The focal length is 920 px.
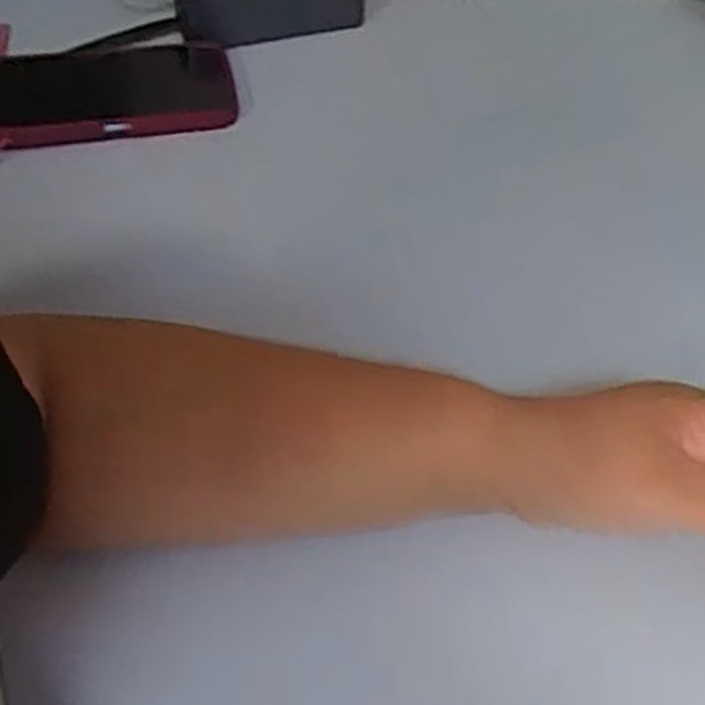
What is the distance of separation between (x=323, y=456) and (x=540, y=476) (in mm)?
89

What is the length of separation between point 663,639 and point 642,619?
0.01m

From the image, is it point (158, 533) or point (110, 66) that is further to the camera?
point (110, 66)

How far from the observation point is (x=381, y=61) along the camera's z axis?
690 mm

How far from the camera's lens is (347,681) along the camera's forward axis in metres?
0.37

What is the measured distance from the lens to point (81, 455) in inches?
14.75

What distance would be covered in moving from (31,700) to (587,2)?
0.64 m

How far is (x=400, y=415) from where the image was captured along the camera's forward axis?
38.7cm

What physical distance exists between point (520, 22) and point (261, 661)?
53.8cm

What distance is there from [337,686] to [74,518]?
12.8 cm

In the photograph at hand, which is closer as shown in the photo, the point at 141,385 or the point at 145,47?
the point at 141,385

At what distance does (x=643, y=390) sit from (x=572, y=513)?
2.38 inches

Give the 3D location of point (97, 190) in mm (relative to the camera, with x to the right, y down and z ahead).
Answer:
(-170, -108, 605)

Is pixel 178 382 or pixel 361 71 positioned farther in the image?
pixel 361 71

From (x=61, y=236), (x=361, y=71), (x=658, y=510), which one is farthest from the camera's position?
(x=361, y=71)

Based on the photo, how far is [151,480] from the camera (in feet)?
1.24

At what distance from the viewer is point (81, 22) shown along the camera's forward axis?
2.154ft

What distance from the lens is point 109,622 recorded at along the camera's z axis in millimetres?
373

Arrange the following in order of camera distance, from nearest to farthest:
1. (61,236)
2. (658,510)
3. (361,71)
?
(658,510) → (61,236) → (361,71)

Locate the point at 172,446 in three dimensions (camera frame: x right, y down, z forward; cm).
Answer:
(-7.5, 3.9, 37.9)

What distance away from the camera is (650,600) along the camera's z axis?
0.38 metres

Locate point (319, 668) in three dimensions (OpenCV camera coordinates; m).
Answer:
(-0.013, 0.129, 0.374)

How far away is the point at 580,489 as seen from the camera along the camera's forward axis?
0.37 metres
